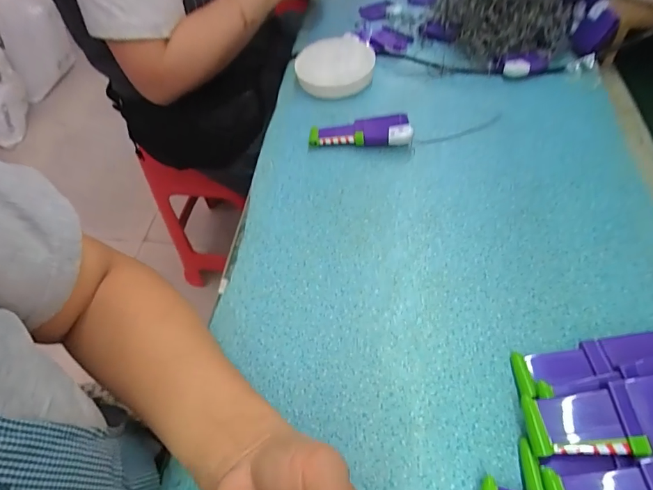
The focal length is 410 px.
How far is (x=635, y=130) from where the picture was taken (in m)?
0.493

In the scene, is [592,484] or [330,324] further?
[330,324]

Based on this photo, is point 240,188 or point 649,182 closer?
point 649,182

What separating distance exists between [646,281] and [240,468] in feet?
1.223

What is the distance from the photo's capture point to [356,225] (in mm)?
422

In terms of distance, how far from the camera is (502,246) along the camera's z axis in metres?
0.393

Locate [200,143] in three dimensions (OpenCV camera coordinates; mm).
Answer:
(-249, -202, 809)

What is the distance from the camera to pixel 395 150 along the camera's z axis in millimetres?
480

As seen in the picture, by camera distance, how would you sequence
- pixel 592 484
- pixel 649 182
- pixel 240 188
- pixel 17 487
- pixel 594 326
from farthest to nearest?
pixel 240 188
pixel 649 182
pixel 594 326
pixel 592 484
pixel 17 487

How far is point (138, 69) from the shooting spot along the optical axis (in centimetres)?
58.7

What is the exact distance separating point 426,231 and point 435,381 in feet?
0.501

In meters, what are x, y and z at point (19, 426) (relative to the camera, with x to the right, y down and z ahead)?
(-0.136, 0.080, 0.180)

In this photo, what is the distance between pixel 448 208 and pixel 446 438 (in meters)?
0.229

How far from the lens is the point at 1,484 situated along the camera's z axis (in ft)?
0.554

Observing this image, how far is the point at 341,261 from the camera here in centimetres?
39.7

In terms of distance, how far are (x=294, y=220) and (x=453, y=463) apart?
0.863 ft

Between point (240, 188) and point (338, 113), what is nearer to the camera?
point (338, 113)

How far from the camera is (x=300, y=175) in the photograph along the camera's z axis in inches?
18.66

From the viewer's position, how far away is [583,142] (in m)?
0.480

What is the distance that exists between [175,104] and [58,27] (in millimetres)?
1677

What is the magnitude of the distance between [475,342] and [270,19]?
2.326 feet

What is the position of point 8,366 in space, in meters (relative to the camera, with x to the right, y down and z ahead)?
(-0.146, 0.056, 0.188)

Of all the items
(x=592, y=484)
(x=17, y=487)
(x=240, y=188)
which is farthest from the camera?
(x=240, y=188)
